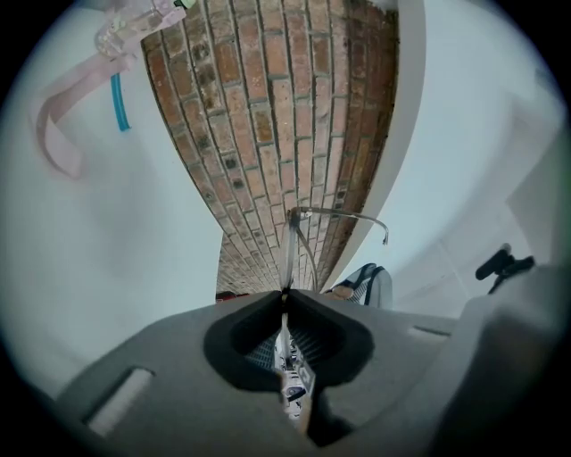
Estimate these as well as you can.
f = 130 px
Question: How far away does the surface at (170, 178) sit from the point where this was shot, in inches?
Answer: ~11.5 in.

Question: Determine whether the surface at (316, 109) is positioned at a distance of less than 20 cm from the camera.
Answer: No.

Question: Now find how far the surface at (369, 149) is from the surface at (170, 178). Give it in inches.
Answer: ~26.6 in.

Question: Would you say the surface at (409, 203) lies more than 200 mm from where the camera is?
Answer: Yes.

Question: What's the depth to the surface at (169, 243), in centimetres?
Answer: ~27.4 cm.

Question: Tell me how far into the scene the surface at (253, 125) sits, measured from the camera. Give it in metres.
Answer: ~0.320 m.

